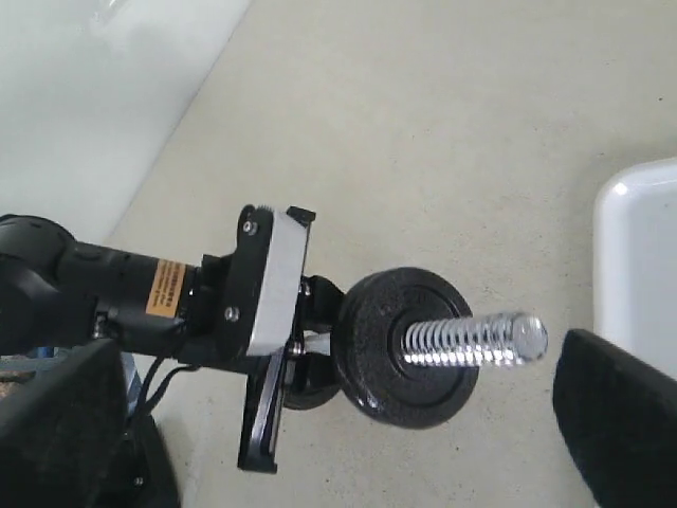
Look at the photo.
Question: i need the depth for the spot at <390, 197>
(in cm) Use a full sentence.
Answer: The estimated depth of the spot at <390, 197> from the camera is 50.7 centimeters.

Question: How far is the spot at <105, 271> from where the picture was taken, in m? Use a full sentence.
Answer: In this image, the depth of the spot at <105, 271> is roughly 0.279 meters.

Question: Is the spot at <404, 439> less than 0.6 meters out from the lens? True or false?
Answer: True.

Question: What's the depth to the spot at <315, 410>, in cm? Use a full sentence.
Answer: The camera is separated from the spot at <315, 410> by 47.3 centimeters.

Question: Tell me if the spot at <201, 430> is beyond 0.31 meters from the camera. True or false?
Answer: True.

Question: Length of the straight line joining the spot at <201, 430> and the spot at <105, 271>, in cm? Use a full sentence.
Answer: From the spot at <201, 430> to the spot at <105, 271> it is 35.4 centimeters.

